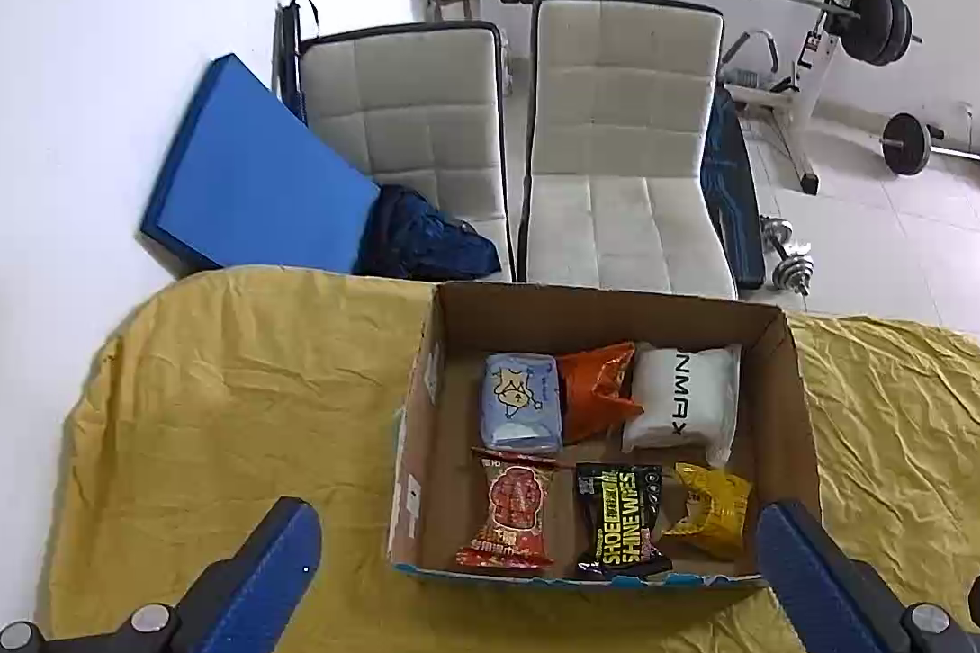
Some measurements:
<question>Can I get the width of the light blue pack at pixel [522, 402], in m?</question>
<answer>Approx. 0.071 m</answer>
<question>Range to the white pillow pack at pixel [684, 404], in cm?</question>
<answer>Approx. 46.2 cm</answer>
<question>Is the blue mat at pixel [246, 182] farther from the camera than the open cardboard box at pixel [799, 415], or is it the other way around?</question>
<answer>The blue mat</answer>
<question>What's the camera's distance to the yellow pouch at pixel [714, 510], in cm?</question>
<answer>Approx. 42.1 cm</answer>
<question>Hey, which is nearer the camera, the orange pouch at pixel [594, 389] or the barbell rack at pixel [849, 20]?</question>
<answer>The orange pouch</answer>
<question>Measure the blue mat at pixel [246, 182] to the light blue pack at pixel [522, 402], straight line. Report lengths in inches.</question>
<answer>Approx. 19.6 in</answer>
